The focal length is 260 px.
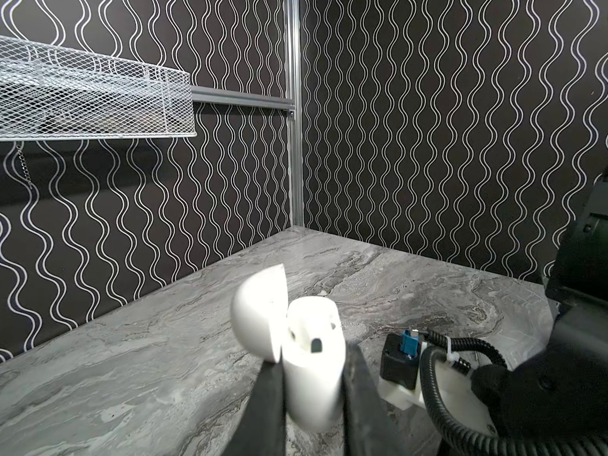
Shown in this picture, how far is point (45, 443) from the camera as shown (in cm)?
32.1

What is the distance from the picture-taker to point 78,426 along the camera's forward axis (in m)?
0.337

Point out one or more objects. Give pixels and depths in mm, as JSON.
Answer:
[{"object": "white charging case", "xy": [313, 360], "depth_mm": 79}]

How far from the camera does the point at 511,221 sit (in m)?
0.594

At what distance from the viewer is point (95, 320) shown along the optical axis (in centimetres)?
51.1

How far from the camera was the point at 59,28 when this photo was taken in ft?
1.412

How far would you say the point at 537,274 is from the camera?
0.596 meters

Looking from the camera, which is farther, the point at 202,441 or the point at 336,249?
the point at 336,249

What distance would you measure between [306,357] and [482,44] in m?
0.725

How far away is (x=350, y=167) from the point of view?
32.22 inches

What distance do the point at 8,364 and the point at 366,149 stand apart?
32.51 inches

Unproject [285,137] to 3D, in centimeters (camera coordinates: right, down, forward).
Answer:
(-6.0, -29.8, 89.7)

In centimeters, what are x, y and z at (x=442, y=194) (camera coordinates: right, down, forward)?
(37.0, -8.5, 67.0)

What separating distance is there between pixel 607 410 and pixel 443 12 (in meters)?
0.723

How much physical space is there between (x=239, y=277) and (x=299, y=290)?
15.4cm

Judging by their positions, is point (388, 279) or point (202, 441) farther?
point (388, 279)

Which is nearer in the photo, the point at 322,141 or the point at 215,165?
the point at 215,165

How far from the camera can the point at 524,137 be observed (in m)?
0.532
